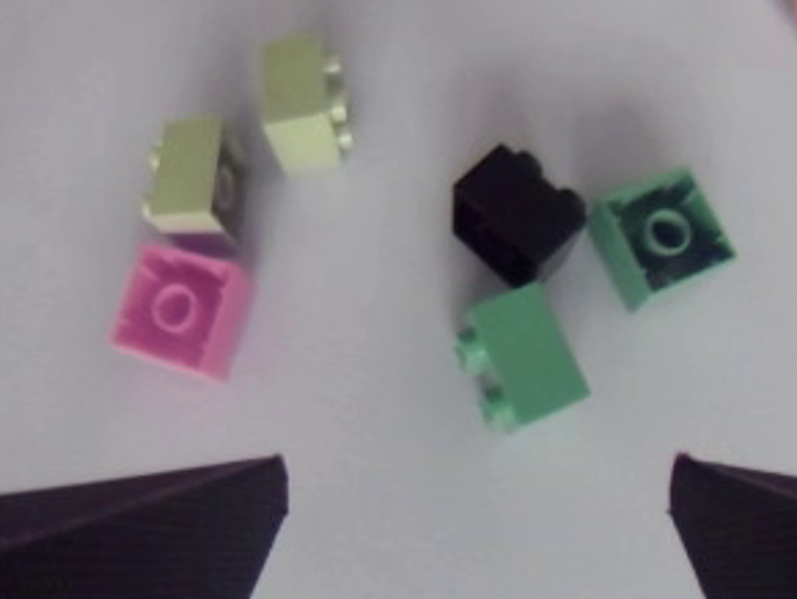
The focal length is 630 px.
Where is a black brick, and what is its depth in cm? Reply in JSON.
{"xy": [512, 207], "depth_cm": 16.0}
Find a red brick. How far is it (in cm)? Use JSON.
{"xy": [182, 306], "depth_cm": 16.1}
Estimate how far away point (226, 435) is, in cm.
16.9
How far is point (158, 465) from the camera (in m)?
0.17
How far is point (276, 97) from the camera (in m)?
0.16
